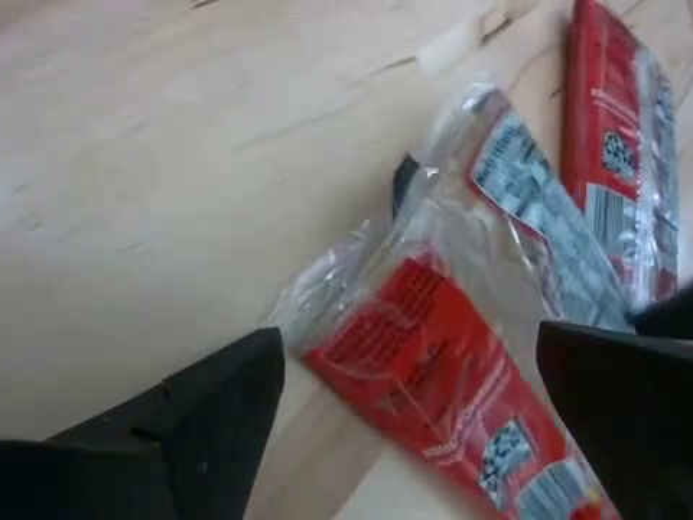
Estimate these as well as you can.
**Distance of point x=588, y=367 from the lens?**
about 3.2 inches

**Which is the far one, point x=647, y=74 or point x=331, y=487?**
point x=647, y=74

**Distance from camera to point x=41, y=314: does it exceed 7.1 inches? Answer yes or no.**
no

